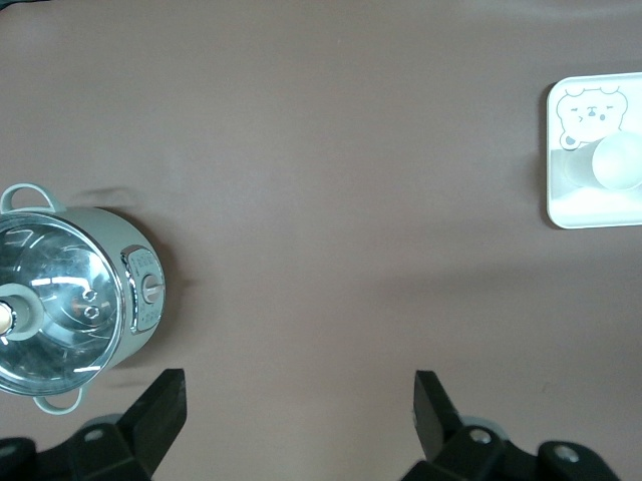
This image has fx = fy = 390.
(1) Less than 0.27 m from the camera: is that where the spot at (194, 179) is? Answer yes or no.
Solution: No
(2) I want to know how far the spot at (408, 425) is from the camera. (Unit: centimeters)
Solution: 63.1 cm
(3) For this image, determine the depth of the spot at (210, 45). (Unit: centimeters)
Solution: 58.3 cm
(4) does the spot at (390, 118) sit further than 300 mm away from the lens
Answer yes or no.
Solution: Yes
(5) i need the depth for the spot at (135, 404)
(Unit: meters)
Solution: 0.122 m
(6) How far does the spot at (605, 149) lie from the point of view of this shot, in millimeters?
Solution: 512 mm
